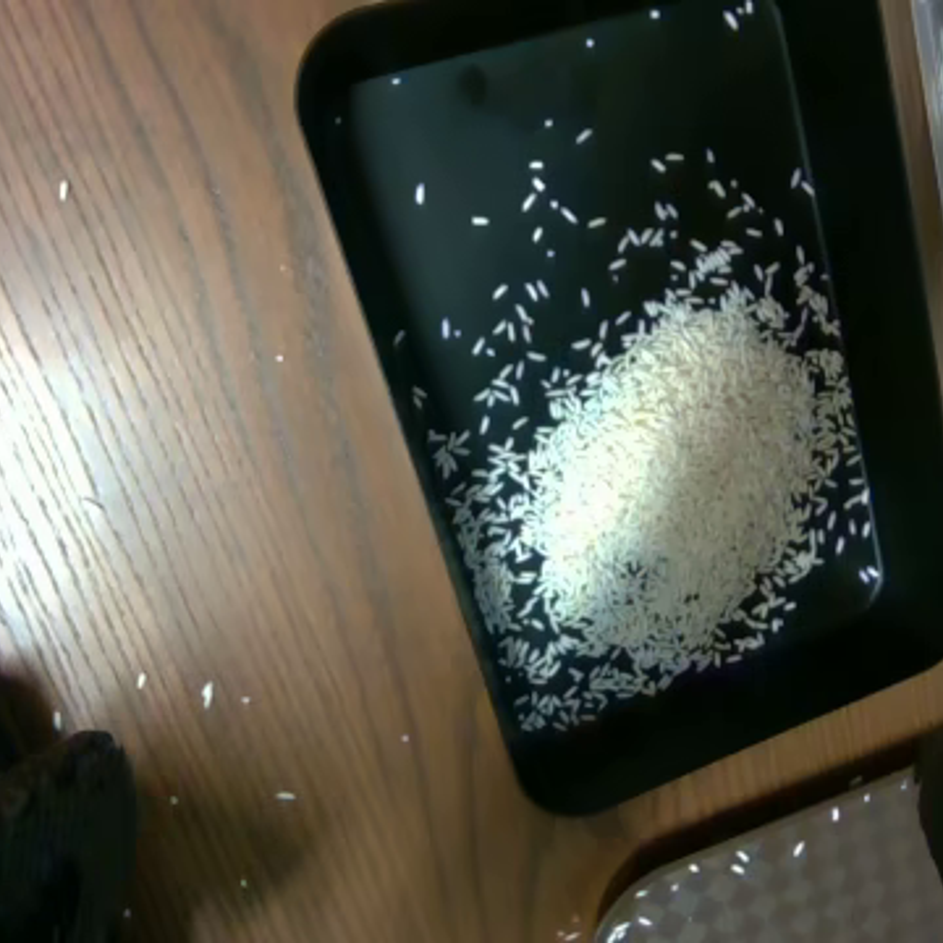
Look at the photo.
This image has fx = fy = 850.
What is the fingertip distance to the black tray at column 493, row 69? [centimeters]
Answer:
25.1 centimeters
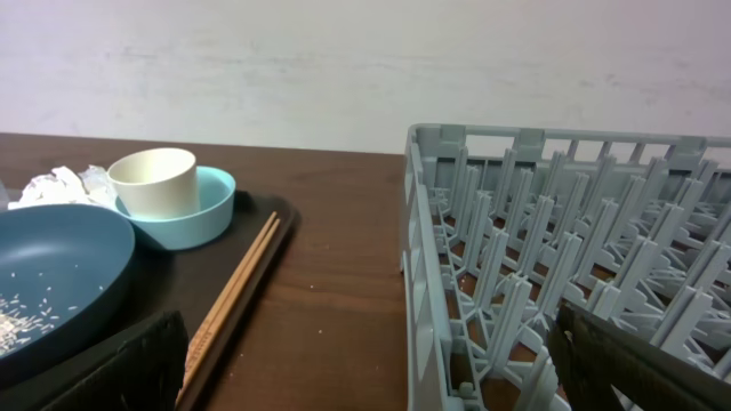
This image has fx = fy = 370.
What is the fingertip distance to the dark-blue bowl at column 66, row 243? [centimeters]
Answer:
39.3 centimeters
